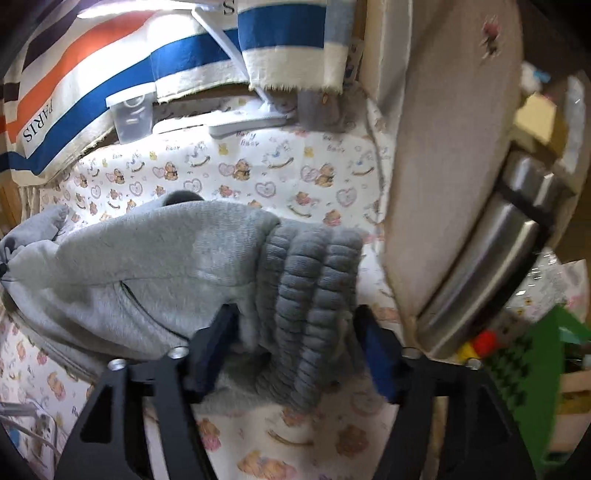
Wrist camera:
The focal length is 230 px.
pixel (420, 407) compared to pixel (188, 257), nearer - Pixel (420, 407)
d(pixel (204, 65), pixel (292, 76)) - 19 cm
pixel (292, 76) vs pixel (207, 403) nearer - Pixel (207, 403)
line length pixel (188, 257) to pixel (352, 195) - 29 cm
